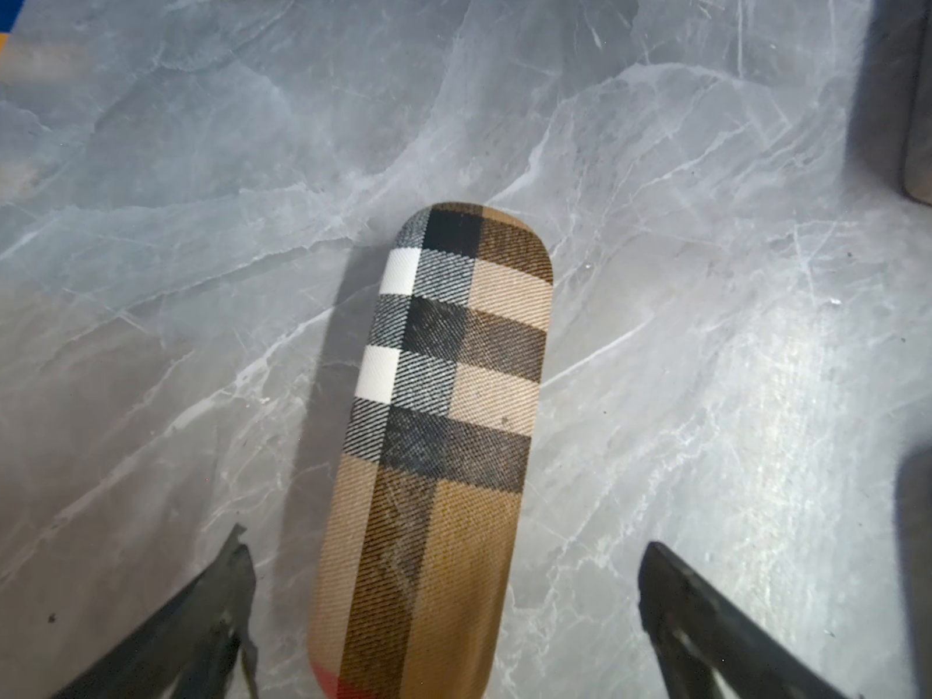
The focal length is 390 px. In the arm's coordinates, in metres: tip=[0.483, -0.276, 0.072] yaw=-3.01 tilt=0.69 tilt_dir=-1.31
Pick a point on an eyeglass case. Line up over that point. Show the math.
Eyeglass case: pixel (440, 447)
Spot straight below the gripper: (457, 543)
Offset right in the image ≈ -0.005 m
Offset up in the image ≈ 0.025 m
Image right, in the arm's axes = (cos(yaw), sin(yaw)) = (cos(-3.01), sin(-3.01)) = (-0.991, -0.131)
Image up, in the arm's axes = (-sin(yaw), cos(yaw)) = (0.131, -0.991)
Move = offset right × image right + offset up × image up = -0.005 × (-0.991, -0.131) + 0.025 × (0.131, -0.991) = (0.008, -0.024) m
Target = tip + move = (0.483, -0.276) + (0.008, -0.024) = (0.491, -0.300) m
Length of the move = √(0.008² + (-0.024)²) = 0.025 m
Lined up to begin with (within 0.02 m)? 0.025 ≥ 0.02, so no
